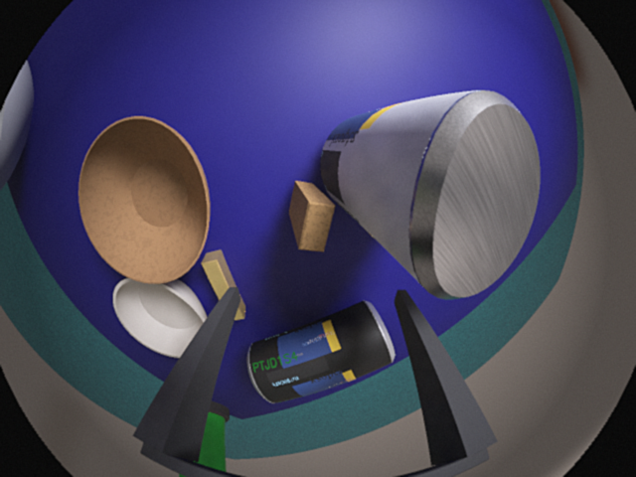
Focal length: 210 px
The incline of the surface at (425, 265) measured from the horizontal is 45 deg.
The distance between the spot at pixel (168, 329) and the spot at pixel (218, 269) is 0.11 m.
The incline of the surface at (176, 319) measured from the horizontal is 0 deg.
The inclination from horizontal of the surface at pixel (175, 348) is 69 deg.
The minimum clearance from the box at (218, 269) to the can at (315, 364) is 0.03 m.
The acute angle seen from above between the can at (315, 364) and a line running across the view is 20 deg.
